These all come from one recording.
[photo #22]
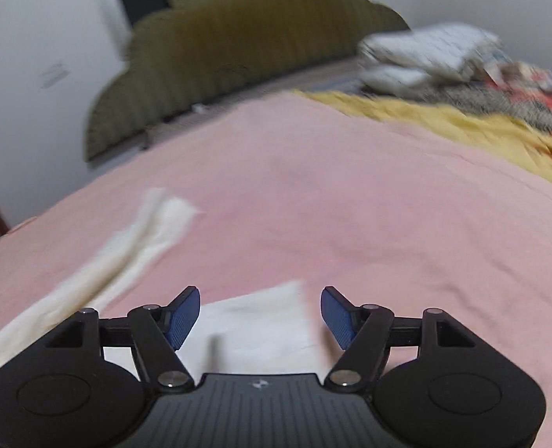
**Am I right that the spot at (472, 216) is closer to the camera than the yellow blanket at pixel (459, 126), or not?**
Yes

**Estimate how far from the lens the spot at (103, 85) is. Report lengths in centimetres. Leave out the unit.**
119.7

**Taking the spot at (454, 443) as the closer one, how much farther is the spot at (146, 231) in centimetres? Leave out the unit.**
31.4

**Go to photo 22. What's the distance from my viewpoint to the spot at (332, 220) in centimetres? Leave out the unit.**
26.7

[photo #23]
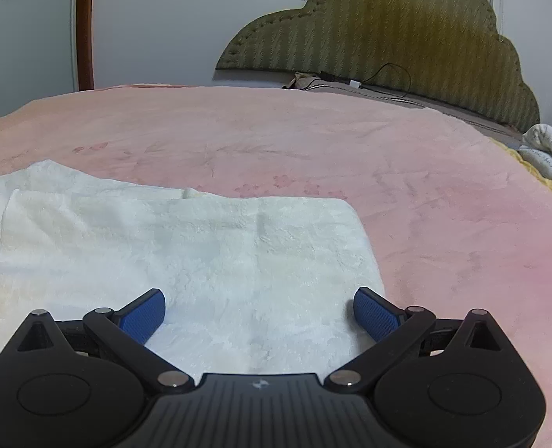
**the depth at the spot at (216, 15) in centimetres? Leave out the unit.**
115.7

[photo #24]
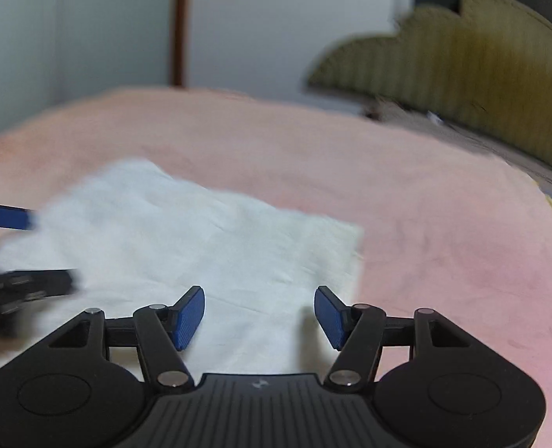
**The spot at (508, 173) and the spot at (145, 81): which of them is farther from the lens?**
spot at (145, 81)

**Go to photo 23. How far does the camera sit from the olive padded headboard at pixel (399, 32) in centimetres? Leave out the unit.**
114.1

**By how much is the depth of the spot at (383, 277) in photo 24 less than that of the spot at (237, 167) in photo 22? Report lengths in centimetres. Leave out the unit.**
16.6

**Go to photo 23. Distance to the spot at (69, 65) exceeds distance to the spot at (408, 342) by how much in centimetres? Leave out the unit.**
101.6

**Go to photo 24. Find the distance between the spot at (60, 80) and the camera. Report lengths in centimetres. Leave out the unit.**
80.2

